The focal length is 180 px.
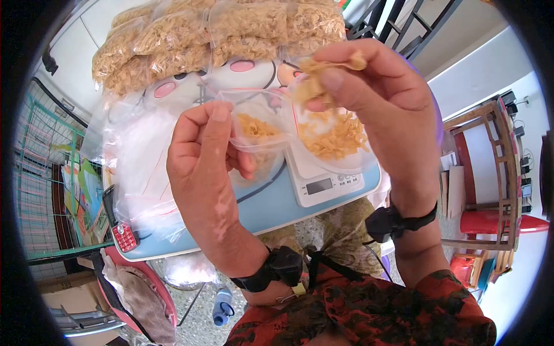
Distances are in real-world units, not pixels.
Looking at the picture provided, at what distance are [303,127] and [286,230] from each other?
189 millimetres

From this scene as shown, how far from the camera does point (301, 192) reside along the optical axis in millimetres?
283

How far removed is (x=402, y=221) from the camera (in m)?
0.180

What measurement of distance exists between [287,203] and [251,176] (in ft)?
0.479

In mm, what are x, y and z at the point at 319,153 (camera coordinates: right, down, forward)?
(55, -30, 271)

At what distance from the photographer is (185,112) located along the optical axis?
0.142 meters

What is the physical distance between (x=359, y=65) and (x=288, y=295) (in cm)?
29.8

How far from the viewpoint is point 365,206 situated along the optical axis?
373 mm

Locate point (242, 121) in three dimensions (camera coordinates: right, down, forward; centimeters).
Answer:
(-4.4, -5.4, 17.8)

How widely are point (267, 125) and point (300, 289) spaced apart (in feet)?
0.805

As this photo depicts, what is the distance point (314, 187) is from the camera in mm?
292

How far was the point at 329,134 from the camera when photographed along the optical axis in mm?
282

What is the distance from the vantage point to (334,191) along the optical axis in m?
0.301

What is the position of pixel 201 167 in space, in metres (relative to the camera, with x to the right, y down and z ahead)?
(-0.063, -0.004, 0.126)

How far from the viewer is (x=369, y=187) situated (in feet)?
1.064

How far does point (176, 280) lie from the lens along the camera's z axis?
0.581m
